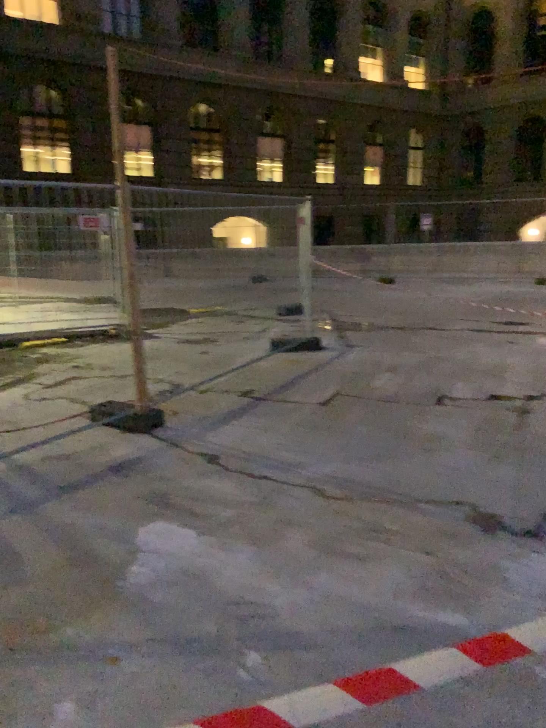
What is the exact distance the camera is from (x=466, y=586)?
2.70 m

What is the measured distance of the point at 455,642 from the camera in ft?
7.67

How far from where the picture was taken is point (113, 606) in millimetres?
2646

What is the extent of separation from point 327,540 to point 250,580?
1.74 feet

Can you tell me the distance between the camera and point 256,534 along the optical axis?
324 cm

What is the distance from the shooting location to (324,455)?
4340 mm

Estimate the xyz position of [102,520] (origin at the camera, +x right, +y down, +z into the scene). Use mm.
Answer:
(-964, 935, 3436)

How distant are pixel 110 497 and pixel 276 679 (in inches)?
73.3

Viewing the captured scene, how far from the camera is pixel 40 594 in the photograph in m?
2.75

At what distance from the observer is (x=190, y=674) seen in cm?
222

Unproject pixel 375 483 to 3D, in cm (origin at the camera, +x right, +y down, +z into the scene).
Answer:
(66, 81, 385)

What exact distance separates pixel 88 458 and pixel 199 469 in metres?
0.84

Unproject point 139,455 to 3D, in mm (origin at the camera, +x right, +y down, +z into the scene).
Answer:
(-958, 716, 4367)

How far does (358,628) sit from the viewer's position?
7.99 feet

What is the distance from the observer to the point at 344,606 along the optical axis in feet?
8.52

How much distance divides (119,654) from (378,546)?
1371 mm

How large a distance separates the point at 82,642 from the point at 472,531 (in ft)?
6.50
